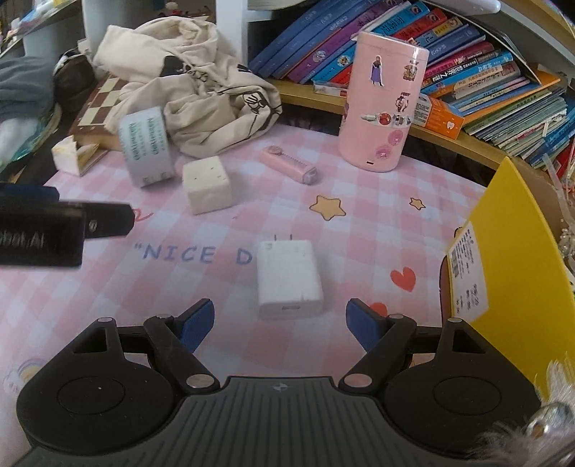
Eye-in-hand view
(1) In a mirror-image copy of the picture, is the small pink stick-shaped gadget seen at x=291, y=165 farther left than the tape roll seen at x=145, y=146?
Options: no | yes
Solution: yes
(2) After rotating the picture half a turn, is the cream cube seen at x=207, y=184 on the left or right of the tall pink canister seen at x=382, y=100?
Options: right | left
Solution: right
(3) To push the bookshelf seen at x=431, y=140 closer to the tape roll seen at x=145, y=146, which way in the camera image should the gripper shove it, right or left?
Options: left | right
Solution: left
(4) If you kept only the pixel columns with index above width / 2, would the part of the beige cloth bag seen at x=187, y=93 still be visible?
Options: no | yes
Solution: no
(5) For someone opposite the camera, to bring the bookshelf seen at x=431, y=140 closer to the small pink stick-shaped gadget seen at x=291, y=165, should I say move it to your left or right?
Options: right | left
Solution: right
